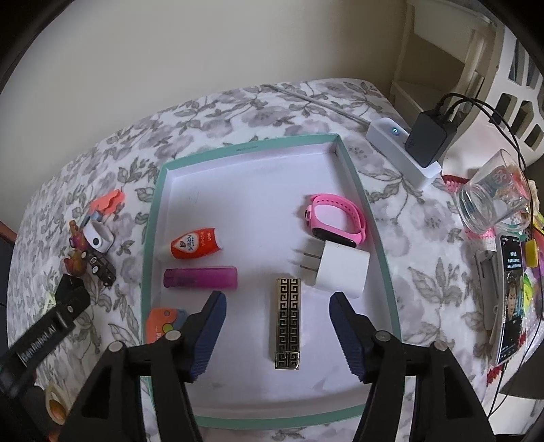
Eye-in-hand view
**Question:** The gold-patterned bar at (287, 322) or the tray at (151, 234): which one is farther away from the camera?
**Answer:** the tray

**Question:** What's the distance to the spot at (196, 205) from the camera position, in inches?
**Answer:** 9.2 inches

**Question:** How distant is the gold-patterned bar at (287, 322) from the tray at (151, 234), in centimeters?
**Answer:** 16.7 centimeters

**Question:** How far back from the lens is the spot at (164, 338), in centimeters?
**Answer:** 7.0 centimeters

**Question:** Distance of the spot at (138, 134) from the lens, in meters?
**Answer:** 0.327 meters

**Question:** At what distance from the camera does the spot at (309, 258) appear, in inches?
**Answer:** 7.8 inches

